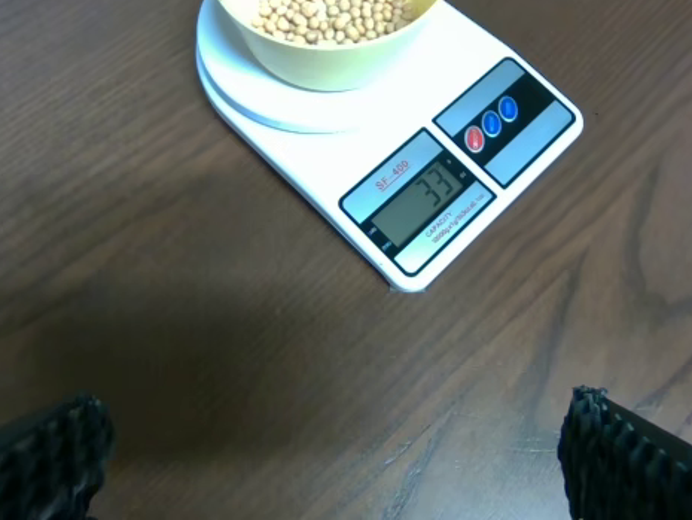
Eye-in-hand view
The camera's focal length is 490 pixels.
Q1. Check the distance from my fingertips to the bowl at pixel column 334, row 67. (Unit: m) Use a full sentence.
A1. Distance from the claw tips to the bowl at pixel column 334, row 67 is estimated at 0.175 metres.

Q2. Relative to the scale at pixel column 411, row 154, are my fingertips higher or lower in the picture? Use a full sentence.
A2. The fingertips are lower in the picture.

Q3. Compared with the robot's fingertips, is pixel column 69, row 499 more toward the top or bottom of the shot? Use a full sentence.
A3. Pixel column 69, row 499 is closer to the bottom edge than the robot's fingertips.

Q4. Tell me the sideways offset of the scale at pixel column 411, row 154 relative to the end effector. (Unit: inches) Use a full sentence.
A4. Taken left-right from the claw, the scale at pixel column 411, row 154 is located 1.5 inches right.

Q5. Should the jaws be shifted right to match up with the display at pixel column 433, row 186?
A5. Yes.

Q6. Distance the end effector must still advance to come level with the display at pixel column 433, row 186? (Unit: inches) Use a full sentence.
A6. Measured along the approach axis, the fingertips are short of the display at pixel column 433, row 186 by 6.8 inches.

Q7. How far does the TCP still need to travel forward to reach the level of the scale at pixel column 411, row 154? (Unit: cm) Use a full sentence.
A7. Projected onto the approach axis, the distance from the fingertips to the scale at pixel column 411, row 154 comes to 18.5 centimetres.

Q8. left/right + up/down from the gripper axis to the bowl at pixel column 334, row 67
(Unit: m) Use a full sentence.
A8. To center the bowl at pixel column 334, row 67 on the tool axis, the gripper moves 0.002 metres left and 0.051 metres up.

